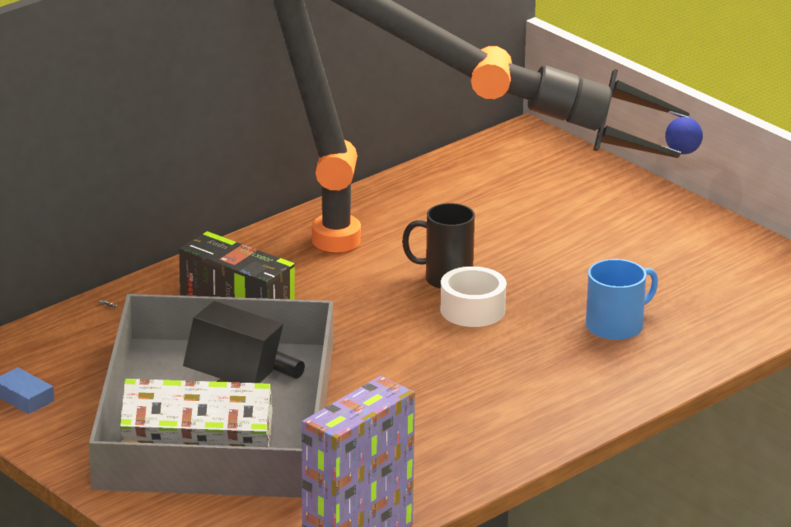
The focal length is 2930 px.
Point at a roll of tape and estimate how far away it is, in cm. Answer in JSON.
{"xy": [473, 296], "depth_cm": 431.2}
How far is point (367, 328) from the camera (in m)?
4.324
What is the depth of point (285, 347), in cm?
426.8
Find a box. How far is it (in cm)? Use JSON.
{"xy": [25, 390], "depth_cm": 411.1}
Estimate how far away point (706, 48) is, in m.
7.372
